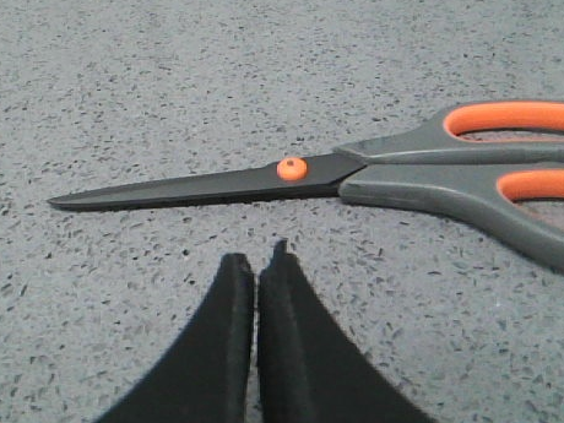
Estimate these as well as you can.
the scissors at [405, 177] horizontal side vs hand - Right
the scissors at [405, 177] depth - 195 mm
